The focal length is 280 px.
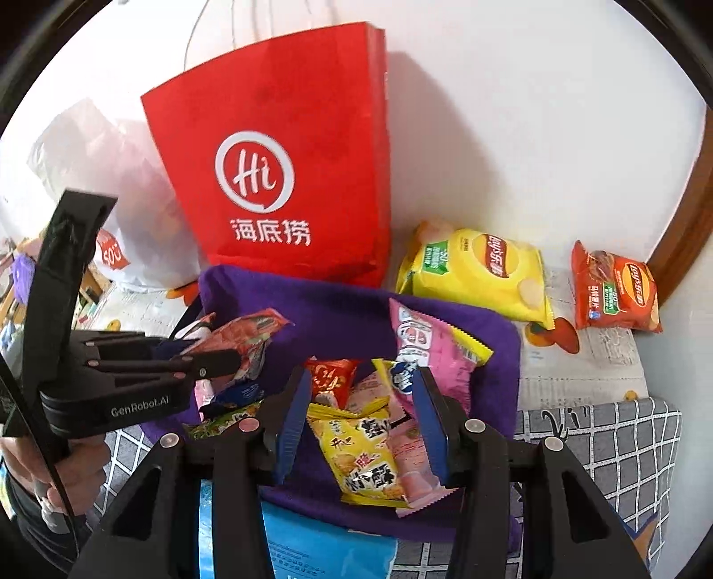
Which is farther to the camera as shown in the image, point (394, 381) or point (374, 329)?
point (374, 329)

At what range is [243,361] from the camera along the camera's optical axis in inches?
7.86

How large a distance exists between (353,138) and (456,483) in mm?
204

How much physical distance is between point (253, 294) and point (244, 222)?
0.292 feet

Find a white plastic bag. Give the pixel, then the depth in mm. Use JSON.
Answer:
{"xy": [142, 199], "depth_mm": 240}

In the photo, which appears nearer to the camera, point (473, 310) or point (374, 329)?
point (473, 310)

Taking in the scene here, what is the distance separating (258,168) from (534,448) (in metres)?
0.26

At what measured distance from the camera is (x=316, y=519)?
14.2 centimetres

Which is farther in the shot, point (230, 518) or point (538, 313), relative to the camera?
point (538, 313)

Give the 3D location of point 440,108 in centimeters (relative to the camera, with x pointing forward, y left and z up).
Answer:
(22.8, -8.2, 20.5)

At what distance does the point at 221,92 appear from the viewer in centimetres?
14.9

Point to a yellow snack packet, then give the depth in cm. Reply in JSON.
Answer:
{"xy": [361, 454], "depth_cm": 15.3}

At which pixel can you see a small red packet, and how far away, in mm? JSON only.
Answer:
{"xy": [329, 375], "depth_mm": 219}

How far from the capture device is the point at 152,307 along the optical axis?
322mm

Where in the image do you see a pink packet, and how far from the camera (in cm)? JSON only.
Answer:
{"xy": [423, 351], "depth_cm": 18.9}

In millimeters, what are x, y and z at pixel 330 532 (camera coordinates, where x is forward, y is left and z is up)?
(125, 20, -142)

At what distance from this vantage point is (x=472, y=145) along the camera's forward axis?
0.829 ft

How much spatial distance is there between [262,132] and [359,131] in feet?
0.27

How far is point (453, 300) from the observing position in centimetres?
27.2

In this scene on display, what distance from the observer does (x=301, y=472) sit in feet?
0.62

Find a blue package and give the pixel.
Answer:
(304, 543)

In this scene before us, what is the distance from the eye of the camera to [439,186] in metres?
0.30

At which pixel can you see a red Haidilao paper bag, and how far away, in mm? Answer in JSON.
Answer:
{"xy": [284, 178], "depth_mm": 211}
